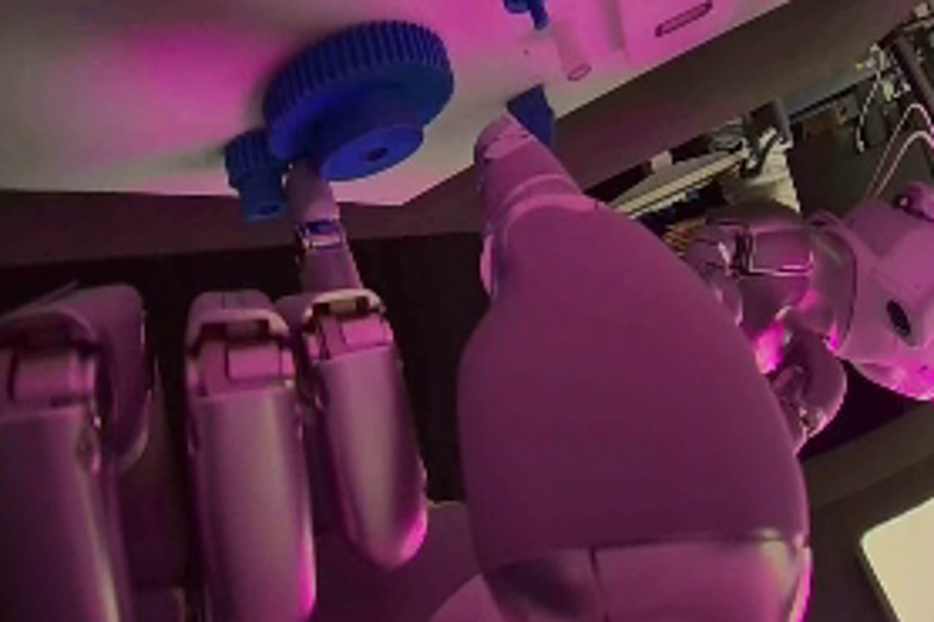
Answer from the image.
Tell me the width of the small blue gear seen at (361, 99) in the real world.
Edge to edge, the small blue gear seen at (361, 99) spans 54 mm.

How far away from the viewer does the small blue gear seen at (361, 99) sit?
Seen from the camera, the small blue gear seen at (361, 99) lies at a depth of 122 mm.

